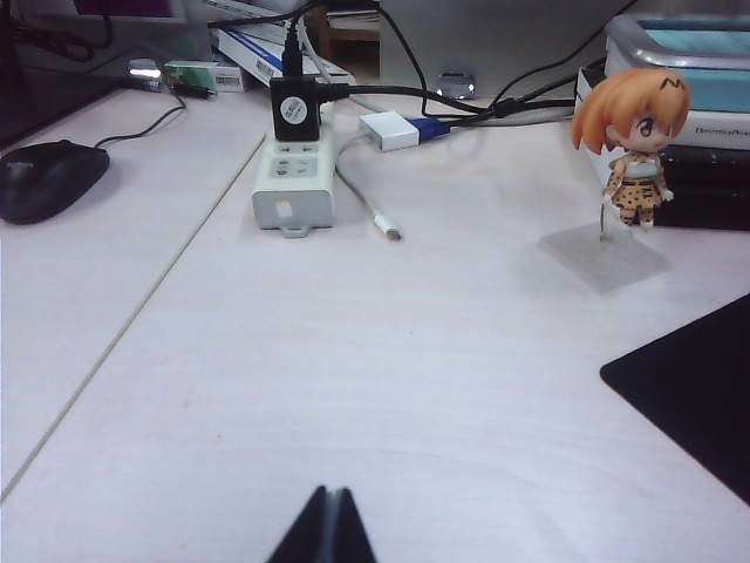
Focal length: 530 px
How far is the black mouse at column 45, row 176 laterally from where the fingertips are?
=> left 0.251 m
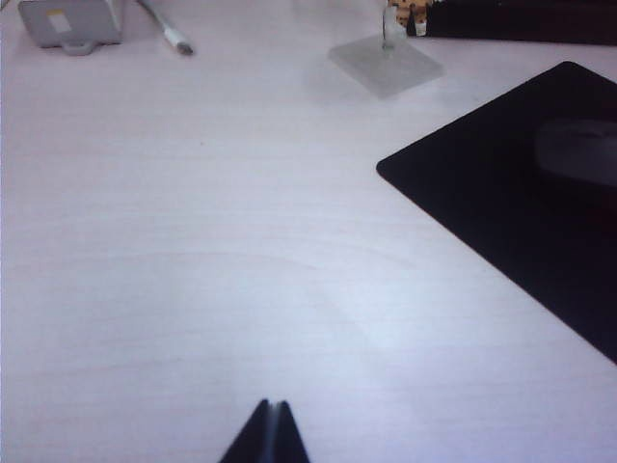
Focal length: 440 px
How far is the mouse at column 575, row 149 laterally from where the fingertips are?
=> right 0.147 m
